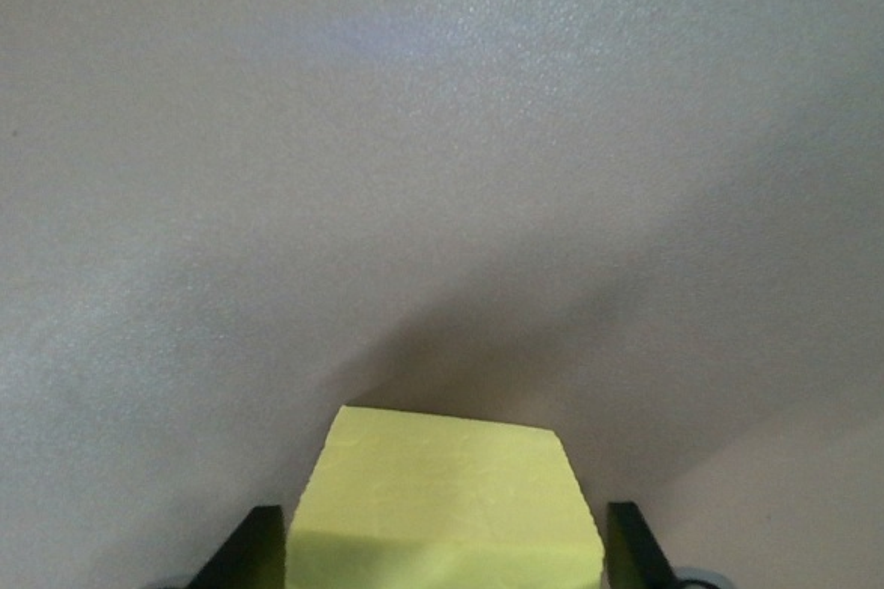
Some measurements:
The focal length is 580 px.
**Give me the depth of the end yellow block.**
about 11.2 centimeters

